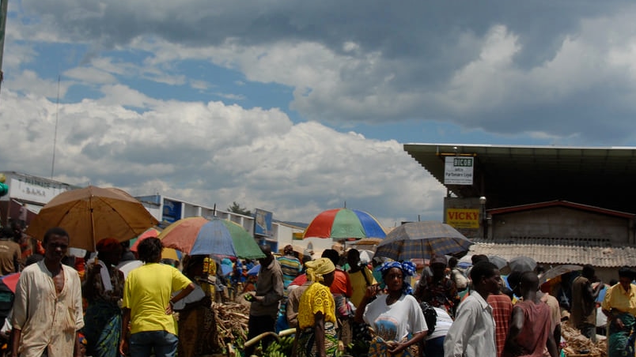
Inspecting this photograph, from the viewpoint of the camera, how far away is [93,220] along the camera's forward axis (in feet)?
27.5

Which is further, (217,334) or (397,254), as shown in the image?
(397,254)

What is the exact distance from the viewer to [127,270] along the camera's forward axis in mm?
8114

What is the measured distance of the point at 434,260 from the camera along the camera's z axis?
26.4 ft

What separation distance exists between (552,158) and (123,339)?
26.3 m

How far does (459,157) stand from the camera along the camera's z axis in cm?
2979

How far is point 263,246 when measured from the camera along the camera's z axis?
1019cm

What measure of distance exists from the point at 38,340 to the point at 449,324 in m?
3.96

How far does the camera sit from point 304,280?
947 centimetres

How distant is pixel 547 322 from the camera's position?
6194 millimetres

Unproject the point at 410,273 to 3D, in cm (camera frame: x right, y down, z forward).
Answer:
(86, 89, 644)

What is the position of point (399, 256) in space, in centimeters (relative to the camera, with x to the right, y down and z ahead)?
(128, 122, 1076)

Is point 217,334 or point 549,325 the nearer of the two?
point 549,325

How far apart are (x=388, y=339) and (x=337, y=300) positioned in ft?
8.05

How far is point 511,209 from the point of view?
2902cm

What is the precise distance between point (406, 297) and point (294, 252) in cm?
606

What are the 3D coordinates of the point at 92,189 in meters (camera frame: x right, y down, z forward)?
(-2.79, 0.14, 8.52)

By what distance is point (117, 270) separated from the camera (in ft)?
23.9

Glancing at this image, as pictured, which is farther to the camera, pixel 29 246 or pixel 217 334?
pixel 29 246

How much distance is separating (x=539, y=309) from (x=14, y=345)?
4380 mm

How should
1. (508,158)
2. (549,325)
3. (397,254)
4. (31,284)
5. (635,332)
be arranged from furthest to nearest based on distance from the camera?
(508,158) > (397,254) > (635,332) > (549,325) > (31,284)

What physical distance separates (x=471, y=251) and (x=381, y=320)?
21.3m

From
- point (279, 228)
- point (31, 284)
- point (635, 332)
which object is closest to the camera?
point (31, 284)
